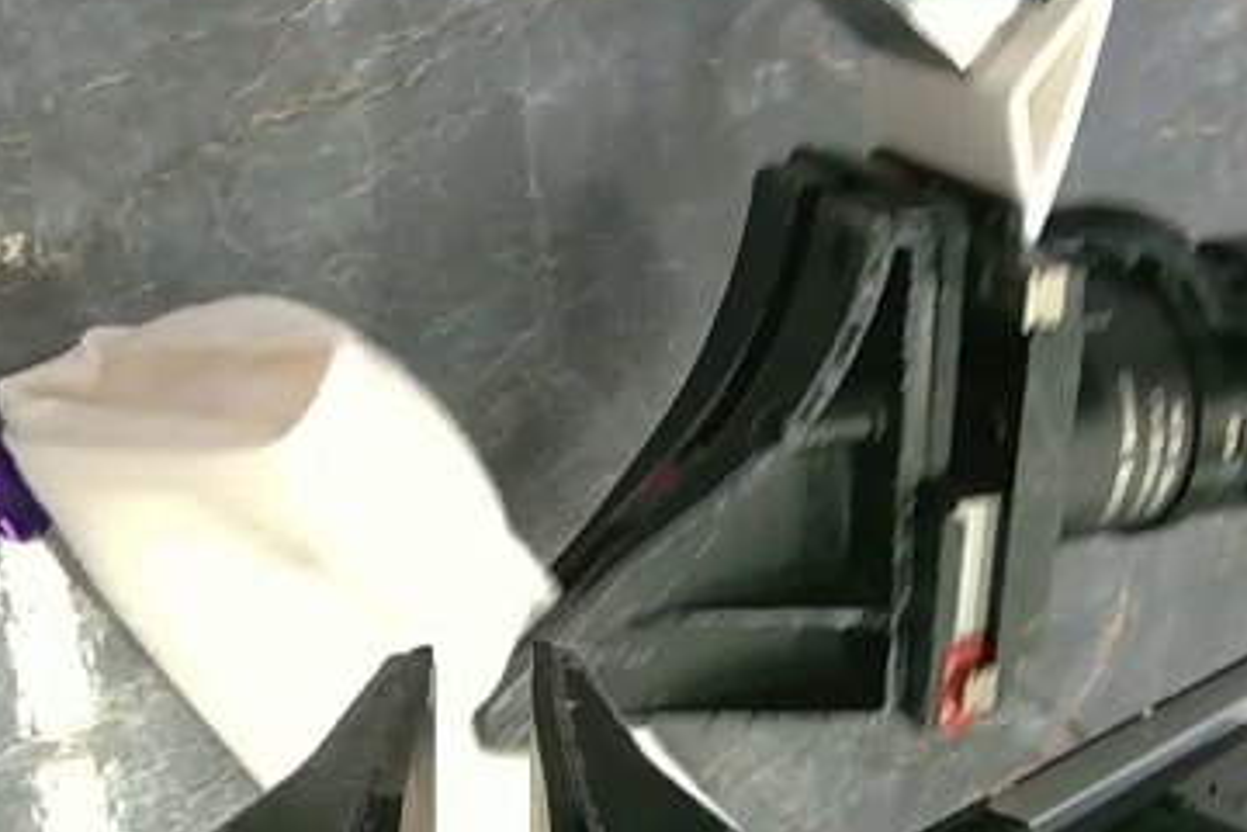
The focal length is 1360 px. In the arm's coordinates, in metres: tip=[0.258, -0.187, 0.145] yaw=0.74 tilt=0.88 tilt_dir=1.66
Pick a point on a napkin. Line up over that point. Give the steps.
Napkin: at (254, 483)
Where the gripper would land: (131, 513)
Error right in the image ≈ 0.012 m
Error up in the image ≈ 0.008 m
Image right, in the arm's axes = (cos(yaw), sin(yaw)) = (cos(0.74), sin(0.74)) = (0.738, 0.674)
Image up, in the arm's axes = (-sin(yaw), cos(yaw)) = (-0.674, 0.738)
Move = error right * image right + error up * image up = 0.012 * (0.738, 0.674) + 0.008 * (-0.674, 0.738) = (0.003, 0.014) m
Goal = tip + move = (0.258, -0.187) + (0.003, 0.014) = (0.261, -0.173) m
Distance to move = sqrt(0.003^2 + 0.014^2) = 0.014 m
Already lined up (within 0.02 m)? 0.014 < 0.02, so yes
